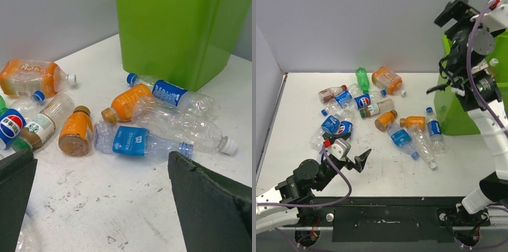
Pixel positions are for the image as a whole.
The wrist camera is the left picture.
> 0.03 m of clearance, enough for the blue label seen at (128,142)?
No.
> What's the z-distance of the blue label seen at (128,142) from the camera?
Approx. 446 mm.
